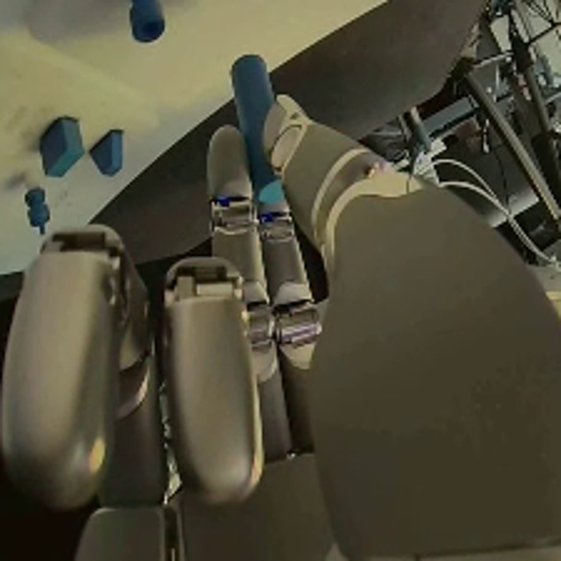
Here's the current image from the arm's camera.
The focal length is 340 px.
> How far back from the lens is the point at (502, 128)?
That's 19.1 in.
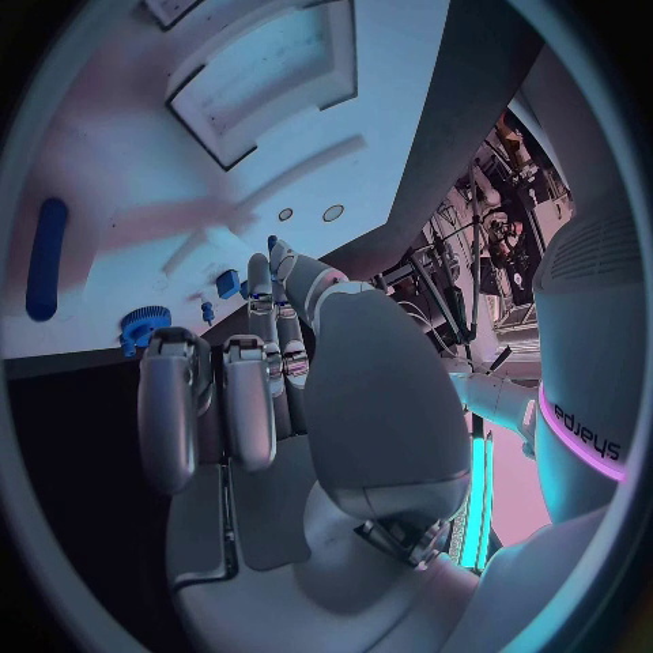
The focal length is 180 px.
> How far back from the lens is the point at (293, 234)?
That's 6.8 in.
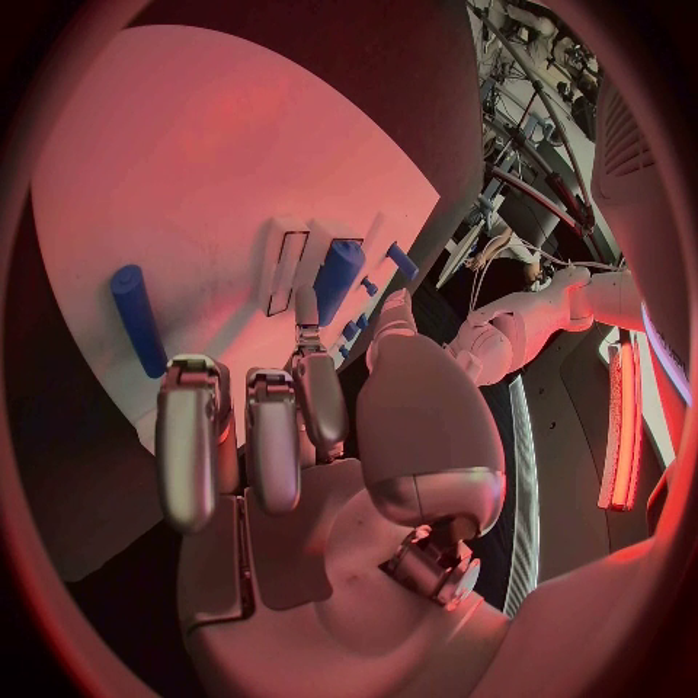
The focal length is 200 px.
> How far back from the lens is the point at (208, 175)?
That's 2.3 in.
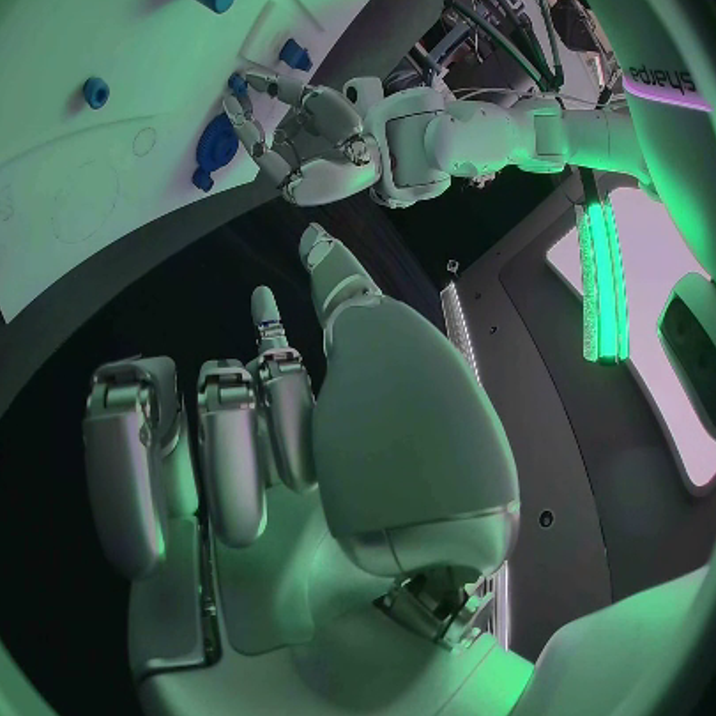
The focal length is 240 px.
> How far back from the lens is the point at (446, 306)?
That's 100.5 in.
